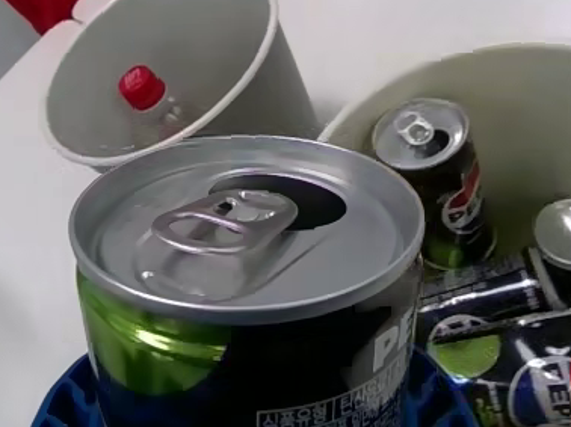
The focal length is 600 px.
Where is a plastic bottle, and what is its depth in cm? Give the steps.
Position in the image: (147, 94)
Edges: (137, 114), (167, 91)
Apparent size = sqrt((167 - 137)^2 + (114 - 91)^2) = 38 px
Actual size ≈ 3.1 cm
Distance = focal length * actual size / apparent size = 600 * 3.1 / 38 = 48.9 cm
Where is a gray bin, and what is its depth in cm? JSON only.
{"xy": [218, 36], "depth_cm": 55.3}
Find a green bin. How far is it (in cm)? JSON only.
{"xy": [529, 97], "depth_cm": 33.6}
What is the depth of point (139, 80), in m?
0.469
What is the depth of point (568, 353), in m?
0.288
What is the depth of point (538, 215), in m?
0.396
